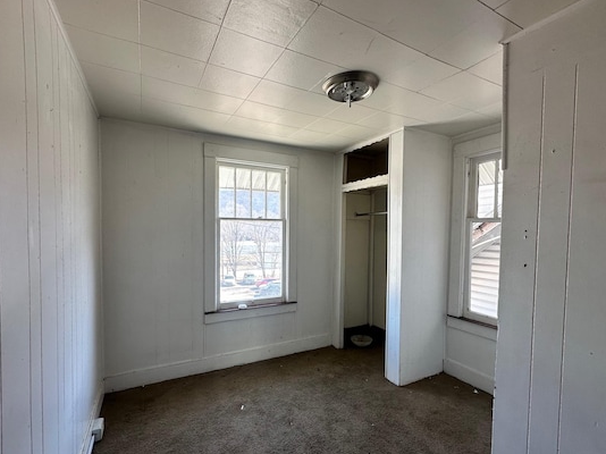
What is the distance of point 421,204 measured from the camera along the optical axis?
284 cm

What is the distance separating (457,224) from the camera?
2.93 metres

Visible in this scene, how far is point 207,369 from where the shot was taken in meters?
2.88

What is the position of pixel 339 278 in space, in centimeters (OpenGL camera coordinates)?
(44, -63, -353)

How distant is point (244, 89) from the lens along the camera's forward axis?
197 cm

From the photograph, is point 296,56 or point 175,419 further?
point 175,419

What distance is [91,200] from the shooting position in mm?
2133

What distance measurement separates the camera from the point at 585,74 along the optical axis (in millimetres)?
1250

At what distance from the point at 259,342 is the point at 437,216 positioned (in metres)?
2.28

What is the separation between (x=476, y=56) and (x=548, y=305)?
130cm

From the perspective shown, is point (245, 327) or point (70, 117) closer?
point (70, 117)

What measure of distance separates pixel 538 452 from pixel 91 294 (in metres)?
2.75

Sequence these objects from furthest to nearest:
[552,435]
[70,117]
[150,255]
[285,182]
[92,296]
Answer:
[285,182]
[150,255]
[92,296]
[70,117]
[552,435]

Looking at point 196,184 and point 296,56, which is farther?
point 196,184

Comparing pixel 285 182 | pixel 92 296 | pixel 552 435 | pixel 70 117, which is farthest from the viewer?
pixel 285 182

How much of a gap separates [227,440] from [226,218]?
193cm

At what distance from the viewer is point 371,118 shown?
2494 mm

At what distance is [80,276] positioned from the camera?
1.74 meters

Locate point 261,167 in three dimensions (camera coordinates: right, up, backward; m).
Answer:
(-0.46, 0.64, -3.25)

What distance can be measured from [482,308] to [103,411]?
3347 mm

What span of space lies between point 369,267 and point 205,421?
278cm

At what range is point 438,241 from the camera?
2.95 m

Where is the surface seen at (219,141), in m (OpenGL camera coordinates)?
(-0.83, 0.85, -2.96)
